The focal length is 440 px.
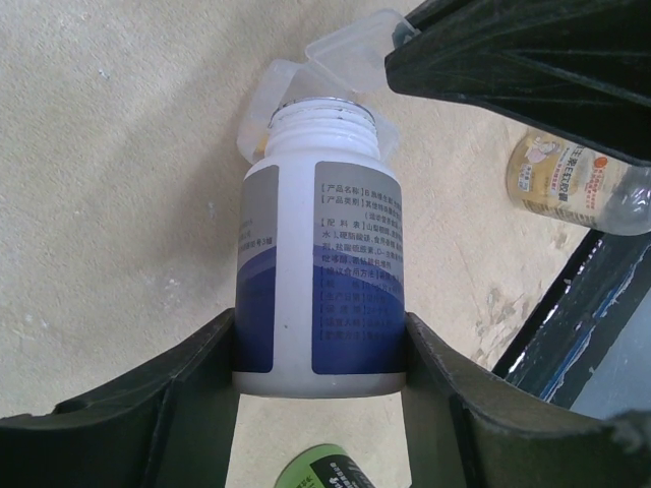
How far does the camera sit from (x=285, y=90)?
0.527 ft

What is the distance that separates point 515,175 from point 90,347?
233 mm

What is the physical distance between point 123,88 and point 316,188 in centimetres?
8.3

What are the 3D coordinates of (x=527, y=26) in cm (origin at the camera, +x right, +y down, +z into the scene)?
(4.4, -4.8, 9.4)

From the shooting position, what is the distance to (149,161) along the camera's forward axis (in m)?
0.16

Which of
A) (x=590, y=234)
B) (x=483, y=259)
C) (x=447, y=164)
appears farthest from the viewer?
(x=590, y=234)

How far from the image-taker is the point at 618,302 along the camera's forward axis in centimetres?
37.3

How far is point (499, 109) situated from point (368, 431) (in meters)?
0.21

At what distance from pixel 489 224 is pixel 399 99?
0.346ft

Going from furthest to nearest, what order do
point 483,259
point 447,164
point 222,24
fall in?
point 483,259 → point 447,164 → point 222,24

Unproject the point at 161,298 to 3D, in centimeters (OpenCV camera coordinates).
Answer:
(-6.6, 2.2, 17.8)

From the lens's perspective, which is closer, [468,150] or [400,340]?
[400,340]

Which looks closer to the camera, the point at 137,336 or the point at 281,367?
the point at 281,367

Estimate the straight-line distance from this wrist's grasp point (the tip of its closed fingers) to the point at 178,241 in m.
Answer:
0.07

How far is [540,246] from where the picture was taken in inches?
11.87

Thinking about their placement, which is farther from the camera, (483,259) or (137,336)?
(483,259)

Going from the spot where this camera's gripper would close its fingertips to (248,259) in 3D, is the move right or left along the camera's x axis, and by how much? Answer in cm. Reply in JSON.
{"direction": "left", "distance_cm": 2.0}

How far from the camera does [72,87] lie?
5.65 inches

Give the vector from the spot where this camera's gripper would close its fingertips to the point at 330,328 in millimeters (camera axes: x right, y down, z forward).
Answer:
(2, -4, -40)

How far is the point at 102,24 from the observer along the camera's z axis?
143 millimetres

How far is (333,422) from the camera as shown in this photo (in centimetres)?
24.7

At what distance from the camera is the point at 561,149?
0.766 ft

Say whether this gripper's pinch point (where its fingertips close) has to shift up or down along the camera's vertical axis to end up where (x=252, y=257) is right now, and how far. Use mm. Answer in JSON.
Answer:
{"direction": "up", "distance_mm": 21}

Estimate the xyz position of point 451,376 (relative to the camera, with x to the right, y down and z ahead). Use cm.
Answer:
(2.6, 2.7, 8.8)

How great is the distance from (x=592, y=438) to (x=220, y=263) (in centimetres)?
16.2

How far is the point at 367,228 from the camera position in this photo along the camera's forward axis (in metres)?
0.12

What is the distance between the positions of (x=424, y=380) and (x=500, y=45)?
0.267 ft
